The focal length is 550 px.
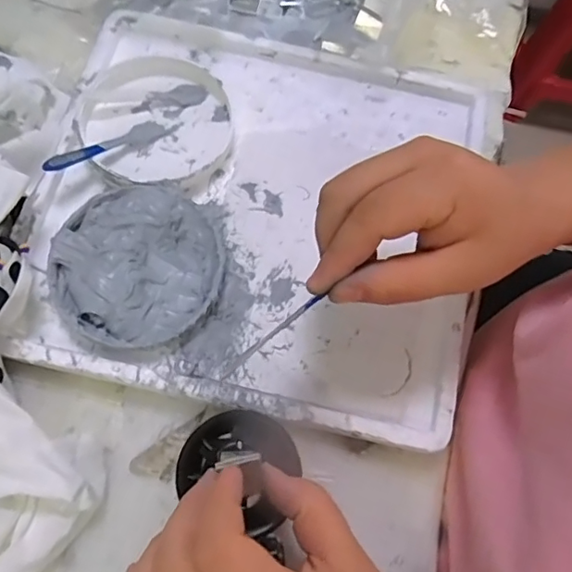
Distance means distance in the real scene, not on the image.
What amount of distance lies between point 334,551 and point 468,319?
0.524 feet

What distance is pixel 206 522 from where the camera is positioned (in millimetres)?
213

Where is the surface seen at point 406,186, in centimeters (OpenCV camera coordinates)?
(5.1, -4.2, 23.4)

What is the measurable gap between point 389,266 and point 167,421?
162 millimetres

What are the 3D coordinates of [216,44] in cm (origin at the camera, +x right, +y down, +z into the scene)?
(-5.0, -17.2, 39.3)

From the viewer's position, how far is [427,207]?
23.1cm

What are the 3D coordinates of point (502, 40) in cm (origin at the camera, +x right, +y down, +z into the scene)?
(17.2, -19.5, 43.6)

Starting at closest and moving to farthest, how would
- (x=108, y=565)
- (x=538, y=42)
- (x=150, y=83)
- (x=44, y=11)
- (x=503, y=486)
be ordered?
(x=503, y=486) → (x=108, y=565) → (x=150, y=83) → (x=44, y=11) → (x=538, y=42)

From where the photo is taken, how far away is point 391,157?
9.80 inches

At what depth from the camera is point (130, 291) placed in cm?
32.1

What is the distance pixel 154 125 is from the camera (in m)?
0.366

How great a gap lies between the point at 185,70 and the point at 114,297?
16.7 cm

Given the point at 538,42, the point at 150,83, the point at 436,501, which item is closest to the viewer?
the point at 436,501

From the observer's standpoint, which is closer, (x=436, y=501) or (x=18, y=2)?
(x=436, y=501)

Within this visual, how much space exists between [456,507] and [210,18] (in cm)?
37.1

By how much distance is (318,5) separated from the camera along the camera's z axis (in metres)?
0.419

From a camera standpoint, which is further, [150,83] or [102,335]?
[150,83]

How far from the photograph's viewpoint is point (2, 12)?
0.416 meters

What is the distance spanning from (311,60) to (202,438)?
272 millimetres

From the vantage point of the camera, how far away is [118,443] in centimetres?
31.2

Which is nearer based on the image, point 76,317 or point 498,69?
point 76,317

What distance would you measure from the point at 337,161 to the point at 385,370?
0.144 meters

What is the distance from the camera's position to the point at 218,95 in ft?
1.228
